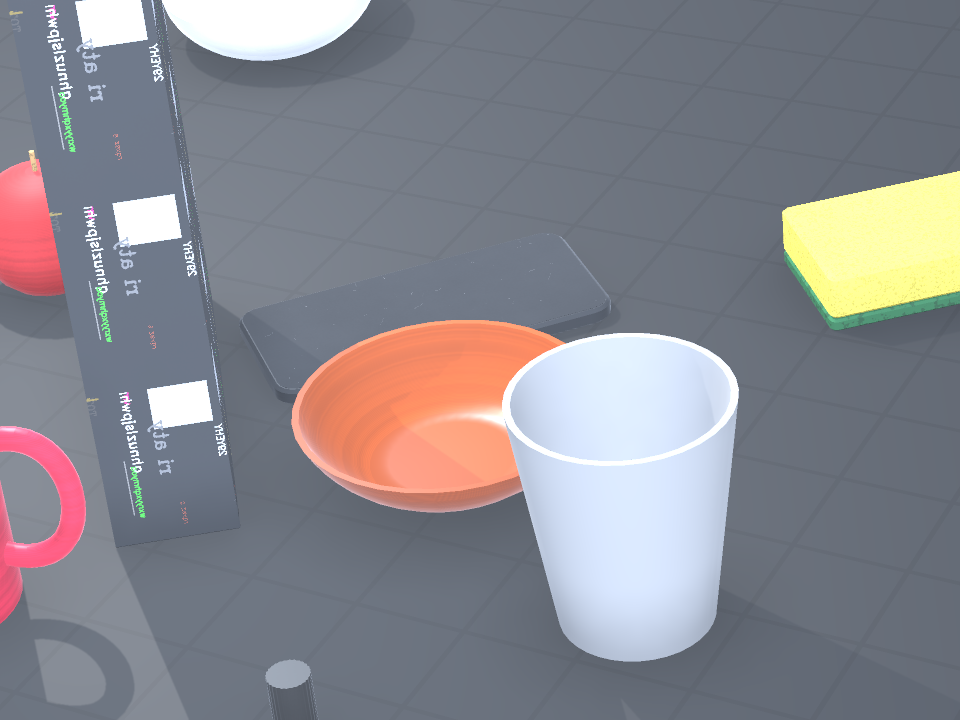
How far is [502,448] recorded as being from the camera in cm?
127.8

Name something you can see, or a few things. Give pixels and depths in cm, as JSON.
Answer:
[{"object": "bowl", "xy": [419, 414], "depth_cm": 130.4}]

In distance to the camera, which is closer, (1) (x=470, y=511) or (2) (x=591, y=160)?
(1) (x=470, y=511)

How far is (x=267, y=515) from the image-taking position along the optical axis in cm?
126.0

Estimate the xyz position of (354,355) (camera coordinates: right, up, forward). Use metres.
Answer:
(-0.055, 0.002, 1.302)

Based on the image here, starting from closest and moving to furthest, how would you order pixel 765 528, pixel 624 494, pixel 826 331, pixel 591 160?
pixel 624 494, pixel 765 528, pixel 826 331, pixel 591 160

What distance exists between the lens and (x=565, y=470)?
3.602 feet

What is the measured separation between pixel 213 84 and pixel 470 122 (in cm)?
15.3

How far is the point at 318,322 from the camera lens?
1.37 m

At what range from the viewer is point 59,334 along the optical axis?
1.40 m

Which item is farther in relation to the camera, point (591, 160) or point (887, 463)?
point (591, 160)

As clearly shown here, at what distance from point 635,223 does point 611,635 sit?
333 mm

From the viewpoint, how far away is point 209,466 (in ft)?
4.05

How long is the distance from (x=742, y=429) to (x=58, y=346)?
32.9 centimetres

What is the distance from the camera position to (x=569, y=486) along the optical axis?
1.10 m

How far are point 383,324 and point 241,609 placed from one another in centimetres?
20.2

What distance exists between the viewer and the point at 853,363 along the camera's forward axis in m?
1.31

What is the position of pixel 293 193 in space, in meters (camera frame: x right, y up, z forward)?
(-0.093, 0.083, 1.489)
